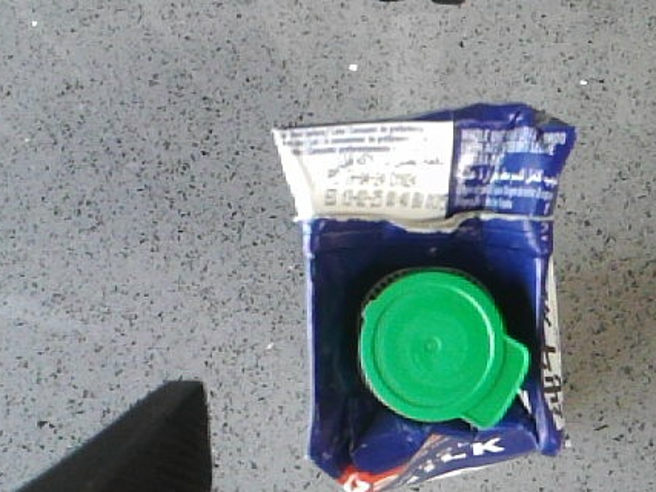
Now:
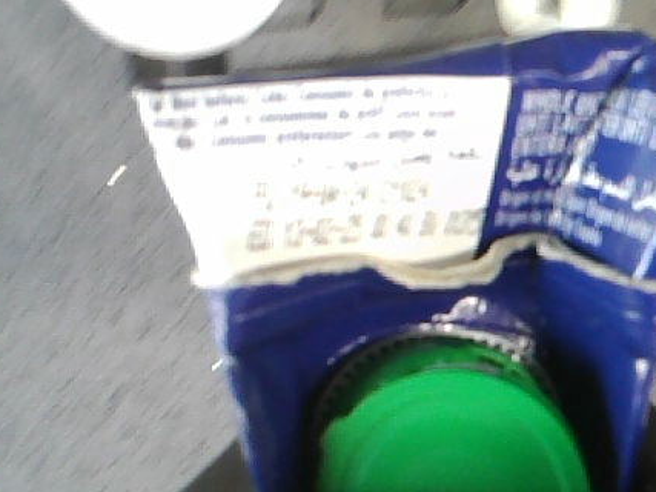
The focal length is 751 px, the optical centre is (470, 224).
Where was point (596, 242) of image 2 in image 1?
moved
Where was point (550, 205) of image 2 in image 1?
moved
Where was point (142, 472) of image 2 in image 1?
hidden
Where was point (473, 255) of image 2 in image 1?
moved
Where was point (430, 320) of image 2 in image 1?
moved
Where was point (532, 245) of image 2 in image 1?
moved
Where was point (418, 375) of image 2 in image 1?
moved
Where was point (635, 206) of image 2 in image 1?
moved
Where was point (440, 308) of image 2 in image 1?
moved
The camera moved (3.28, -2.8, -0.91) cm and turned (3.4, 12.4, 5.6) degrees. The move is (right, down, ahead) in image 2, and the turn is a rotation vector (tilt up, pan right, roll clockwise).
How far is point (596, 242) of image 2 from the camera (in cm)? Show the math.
Match in image 1: it moved, so can't triangulate
Estimated depth ≈ 8.3 cm
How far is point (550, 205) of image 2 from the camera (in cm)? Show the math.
Match in image 1: it moved, so can't triangulate
Estimated depth ≈ 8.5 cm
